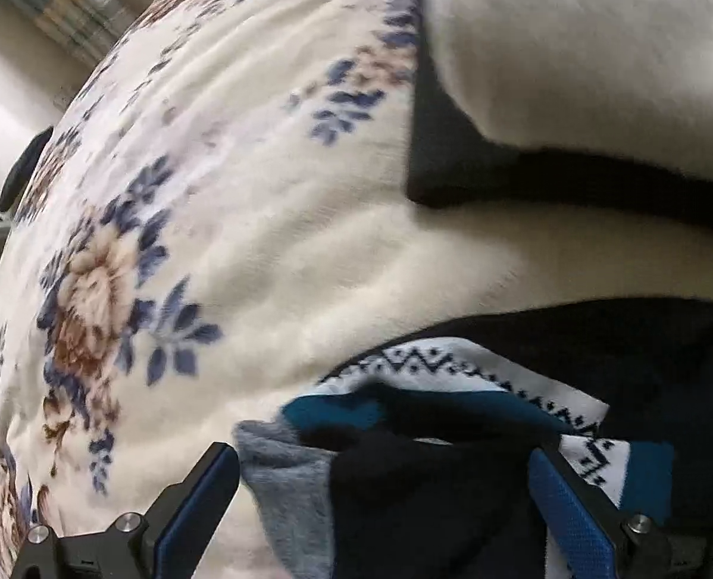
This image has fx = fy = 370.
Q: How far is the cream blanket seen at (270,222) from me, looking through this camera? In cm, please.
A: Maybe 16.1 cm.
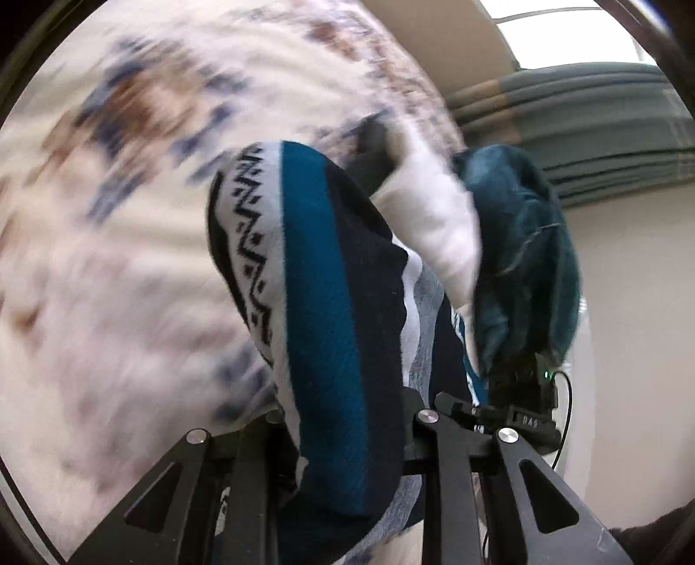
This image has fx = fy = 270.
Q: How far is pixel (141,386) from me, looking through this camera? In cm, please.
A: Maybe 12.0 cm.
